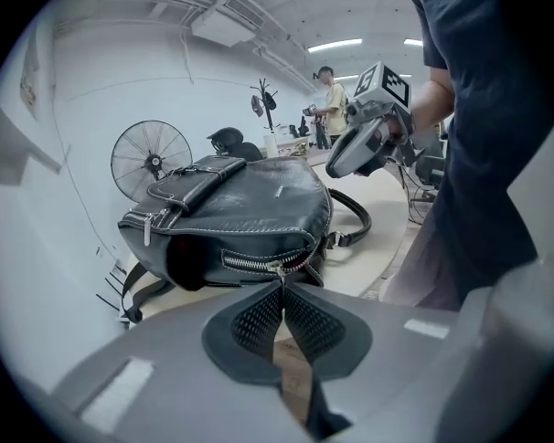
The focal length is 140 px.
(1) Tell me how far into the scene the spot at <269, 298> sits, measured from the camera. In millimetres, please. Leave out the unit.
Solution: 87
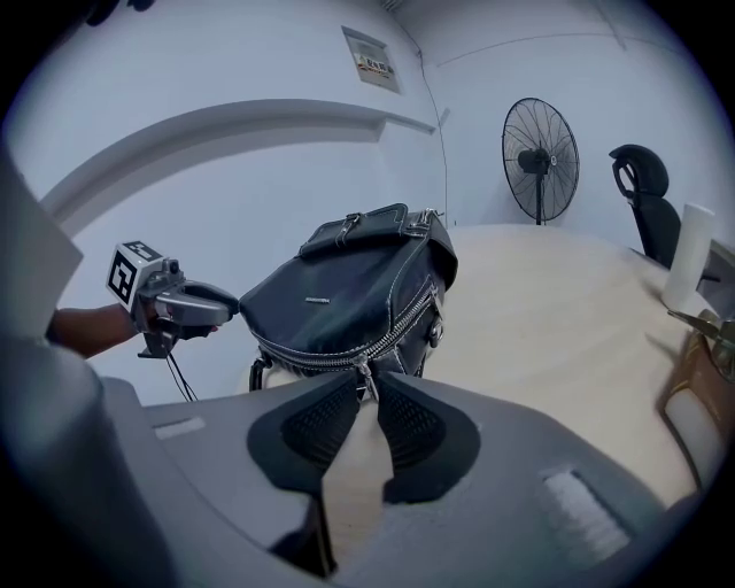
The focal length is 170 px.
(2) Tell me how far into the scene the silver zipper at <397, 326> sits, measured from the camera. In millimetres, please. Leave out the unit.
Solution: 139
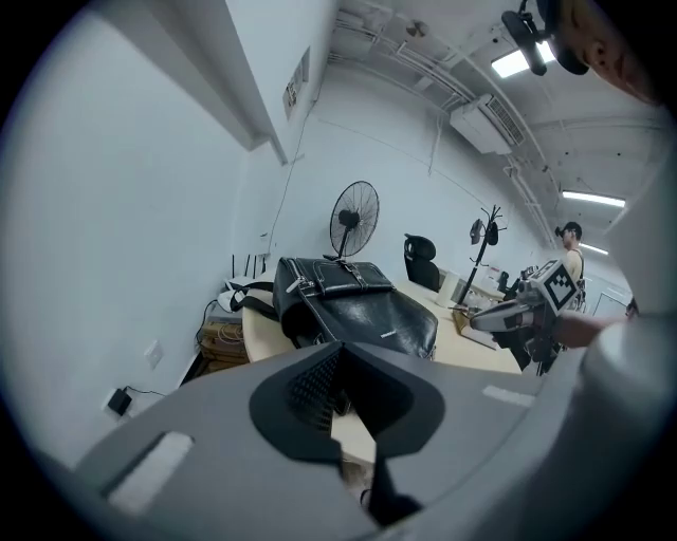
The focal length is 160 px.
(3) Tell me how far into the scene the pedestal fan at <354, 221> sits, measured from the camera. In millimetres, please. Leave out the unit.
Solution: 1600
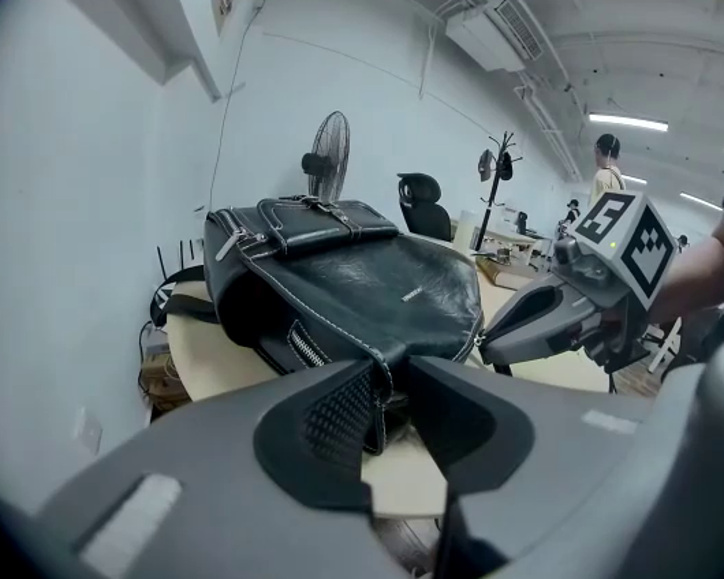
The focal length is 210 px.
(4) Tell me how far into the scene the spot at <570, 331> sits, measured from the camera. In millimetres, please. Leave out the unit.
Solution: 117
